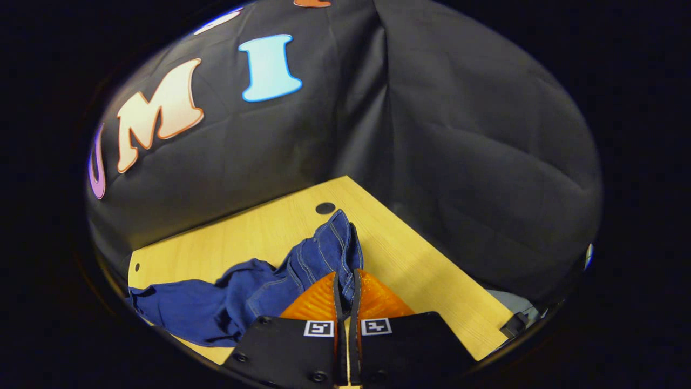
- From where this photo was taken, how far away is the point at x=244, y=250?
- 0.353 m
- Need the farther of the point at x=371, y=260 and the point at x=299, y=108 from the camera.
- The point at x=299, y=108
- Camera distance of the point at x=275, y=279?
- 0.258 m
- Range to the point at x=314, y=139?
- 0.478 m
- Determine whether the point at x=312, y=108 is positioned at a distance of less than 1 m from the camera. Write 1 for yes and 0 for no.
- 1
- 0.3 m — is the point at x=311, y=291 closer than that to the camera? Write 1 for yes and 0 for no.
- 1
